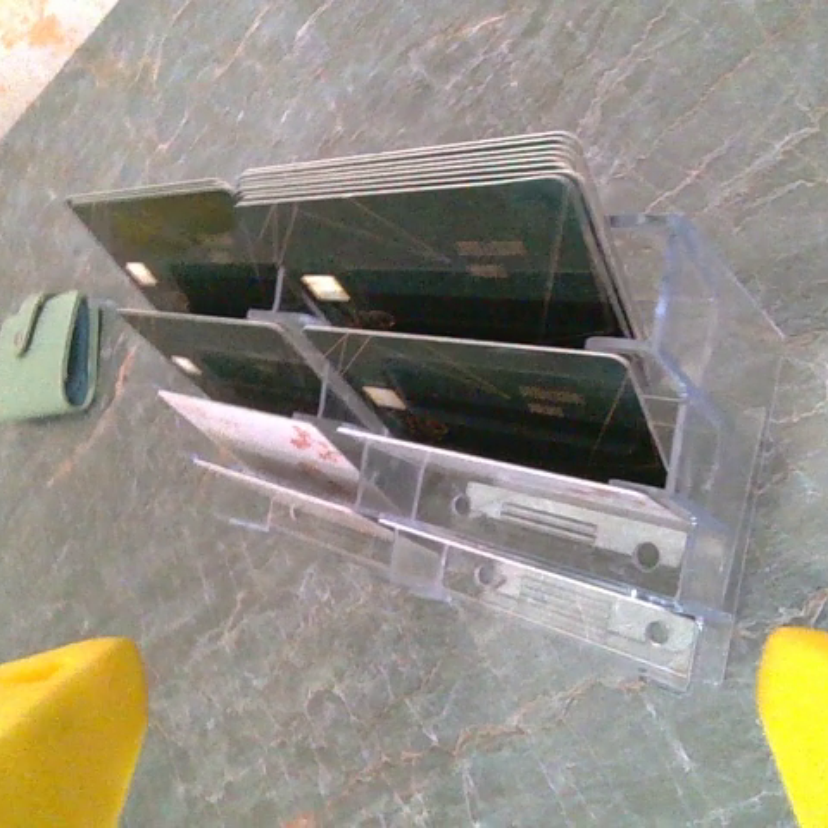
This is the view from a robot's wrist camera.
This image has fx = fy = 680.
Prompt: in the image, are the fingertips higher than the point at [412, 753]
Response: yes

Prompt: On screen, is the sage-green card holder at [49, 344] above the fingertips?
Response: yes

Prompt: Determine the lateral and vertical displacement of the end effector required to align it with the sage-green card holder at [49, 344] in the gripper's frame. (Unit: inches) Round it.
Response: left 10 / down 3

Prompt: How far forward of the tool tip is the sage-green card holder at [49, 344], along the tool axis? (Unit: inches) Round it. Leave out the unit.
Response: 13

